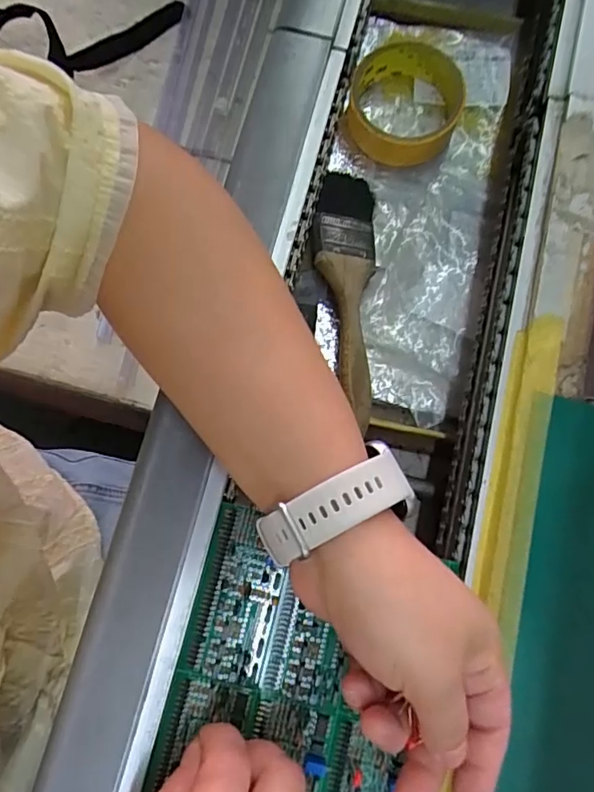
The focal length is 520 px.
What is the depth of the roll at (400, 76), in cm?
40.8
